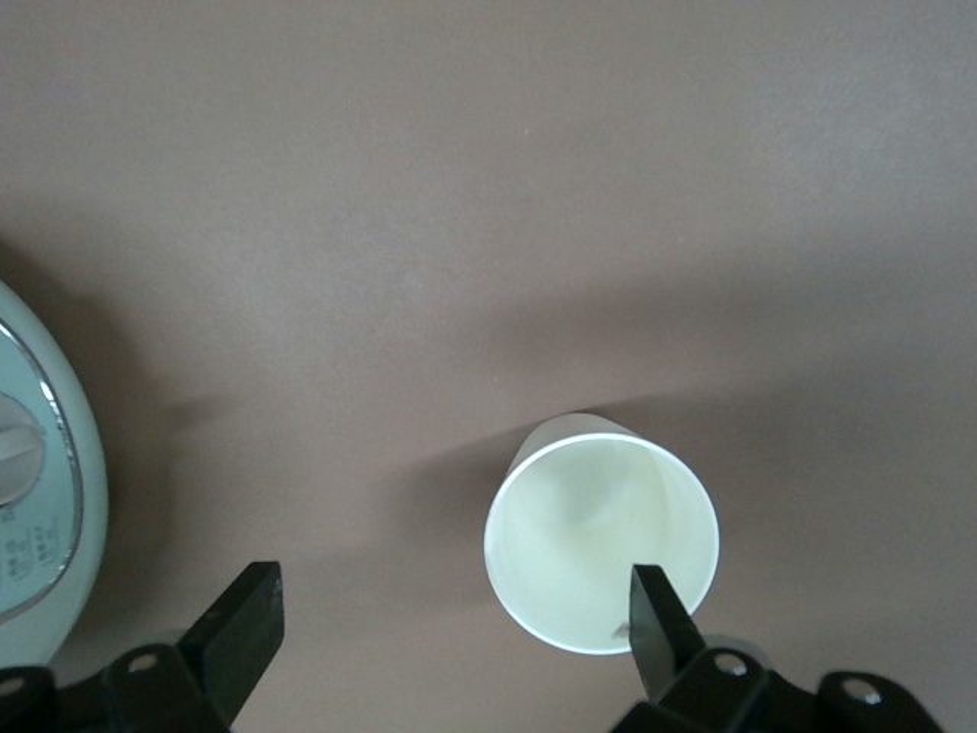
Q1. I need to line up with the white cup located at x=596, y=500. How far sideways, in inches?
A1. 2.3 inches to the right.

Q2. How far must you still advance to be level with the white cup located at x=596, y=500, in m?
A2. Around 0.109 meters.

